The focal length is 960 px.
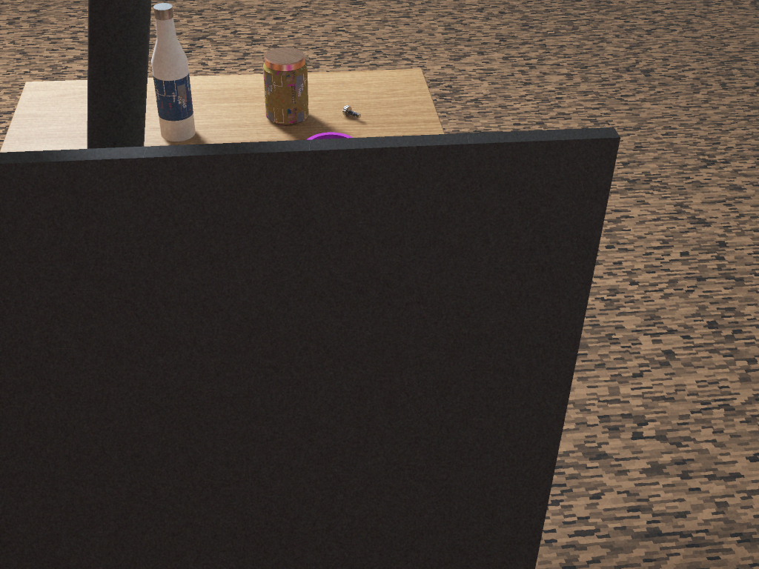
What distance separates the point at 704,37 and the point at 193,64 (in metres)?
2.20

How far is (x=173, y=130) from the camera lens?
1660 mm

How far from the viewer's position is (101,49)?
1.08 meters

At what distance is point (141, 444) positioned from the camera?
1064 millimetres

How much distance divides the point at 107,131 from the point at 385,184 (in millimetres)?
427

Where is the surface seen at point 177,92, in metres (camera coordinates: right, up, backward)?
(-0.340, 0.322, -1.619)

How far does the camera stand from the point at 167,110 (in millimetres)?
1636

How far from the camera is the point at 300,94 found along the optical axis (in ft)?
5.56

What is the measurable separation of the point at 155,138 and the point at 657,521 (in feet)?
4.40

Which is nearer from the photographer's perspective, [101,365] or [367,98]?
[101,365]

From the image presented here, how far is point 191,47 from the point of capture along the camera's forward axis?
4018 millimetres

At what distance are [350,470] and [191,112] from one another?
79.6 centimetres

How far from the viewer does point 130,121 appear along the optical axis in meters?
1.15

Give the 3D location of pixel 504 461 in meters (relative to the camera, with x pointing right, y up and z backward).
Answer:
(0.150, -0.212, -1.155)

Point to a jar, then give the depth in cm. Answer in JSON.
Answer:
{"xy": [285, 86], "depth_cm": 167.2}

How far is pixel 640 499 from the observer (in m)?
2.17

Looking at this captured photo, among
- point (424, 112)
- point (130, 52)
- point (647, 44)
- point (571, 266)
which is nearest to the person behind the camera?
point (571, 266)

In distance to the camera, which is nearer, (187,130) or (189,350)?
(189,350)
